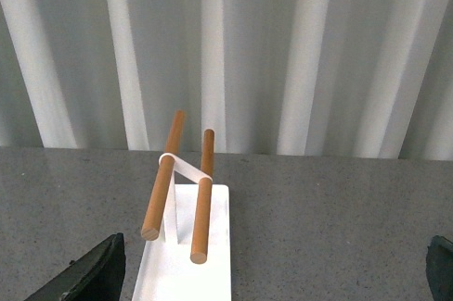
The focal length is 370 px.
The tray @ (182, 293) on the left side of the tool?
Yes.

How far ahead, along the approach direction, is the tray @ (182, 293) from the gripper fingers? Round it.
0.22 m.

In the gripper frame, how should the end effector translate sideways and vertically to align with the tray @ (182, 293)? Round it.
Left: 0.07 m; down: 0.26 m.

